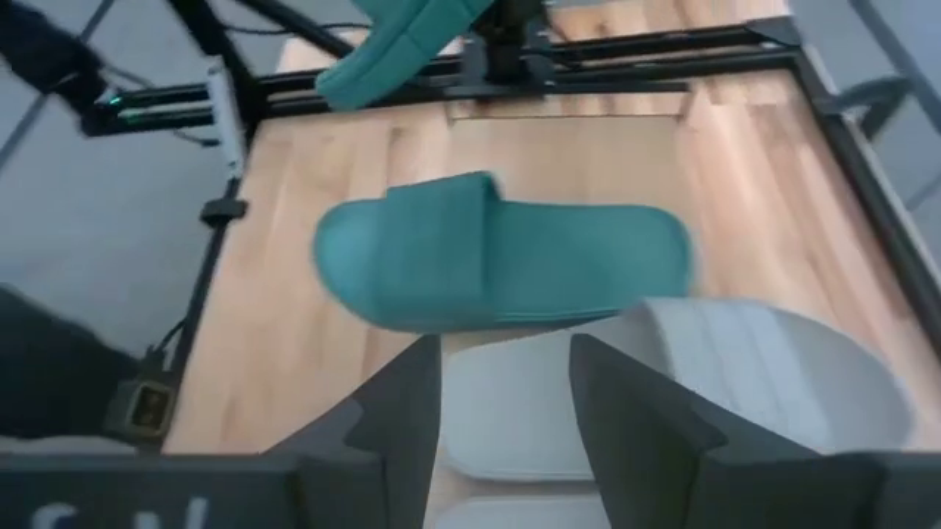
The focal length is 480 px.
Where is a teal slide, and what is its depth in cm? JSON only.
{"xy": [446, 259], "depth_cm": 29.2}
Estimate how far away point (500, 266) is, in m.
0.32
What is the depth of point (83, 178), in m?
1.90
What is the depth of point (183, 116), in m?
0.70
